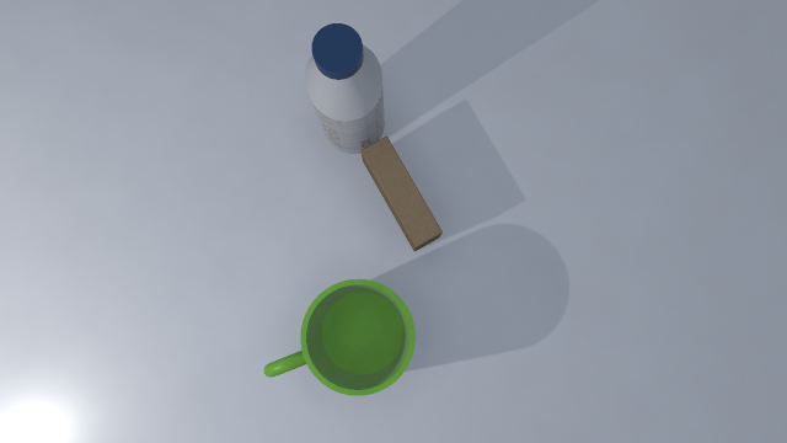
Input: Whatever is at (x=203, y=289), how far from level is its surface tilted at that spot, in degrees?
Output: Around 0 degrees.
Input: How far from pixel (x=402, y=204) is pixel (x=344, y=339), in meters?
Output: Around 0.116 m.
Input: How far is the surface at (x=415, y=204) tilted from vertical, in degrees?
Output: Around 90 degrees.
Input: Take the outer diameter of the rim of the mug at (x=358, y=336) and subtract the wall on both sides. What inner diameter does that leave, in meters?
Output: Around 0.072 m.
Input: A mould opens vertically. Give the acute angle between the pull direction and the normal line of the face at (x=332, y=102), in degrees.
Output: Around 68 degrees.
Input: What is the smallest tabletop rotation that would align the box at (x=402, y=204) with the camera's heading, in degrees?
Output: Around 29 degrees.
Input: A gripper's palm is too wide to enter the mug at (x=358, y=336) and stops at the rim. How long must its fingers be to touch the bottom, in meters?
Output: Around 0.063 m.
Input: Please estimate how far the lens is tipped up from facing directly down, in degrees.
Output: Around 8 degrees.
